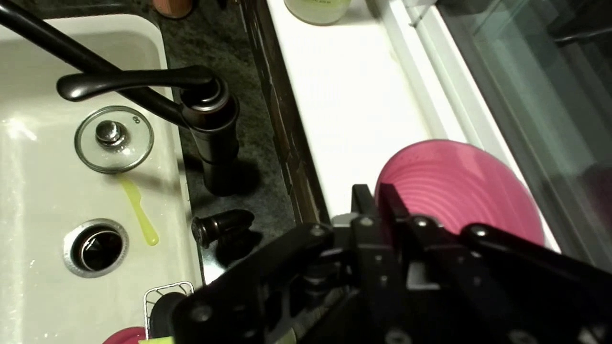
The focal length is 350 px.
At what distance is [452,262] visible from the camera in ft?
0.319

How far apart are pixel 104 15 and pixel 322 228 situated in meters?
0.666

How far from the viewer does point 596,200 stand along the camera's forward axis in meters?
0.230

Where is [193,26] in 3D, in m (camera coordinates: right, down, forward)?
(-0.208, -0.265, 0.633)

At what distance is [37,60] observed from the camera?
0.651 m

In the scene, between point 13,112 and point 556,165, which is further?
point 13,112

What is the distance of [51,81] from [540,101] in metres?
0.823

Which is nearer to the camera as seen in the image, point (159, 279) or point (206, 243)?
point (206, 243)

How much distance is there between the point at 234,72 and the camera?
2.000 feet

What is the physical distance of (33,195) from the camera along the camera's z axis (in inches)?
27.03

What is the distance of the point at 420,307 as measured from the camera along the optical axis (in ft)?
0.291

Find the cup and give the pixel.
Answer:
(464, 186)

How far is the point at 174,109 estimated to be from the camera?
37.2 cm

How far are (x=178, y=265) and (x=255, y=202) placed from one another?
0.875 ft

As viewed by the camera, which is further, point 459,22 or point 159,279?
point 159,279

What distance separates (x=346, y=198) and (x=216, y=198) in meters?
0.312

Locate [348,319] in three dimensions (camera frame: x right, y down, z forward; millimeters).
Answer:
(10, 35, 85)

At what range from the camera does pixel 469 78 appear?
0.853 feet
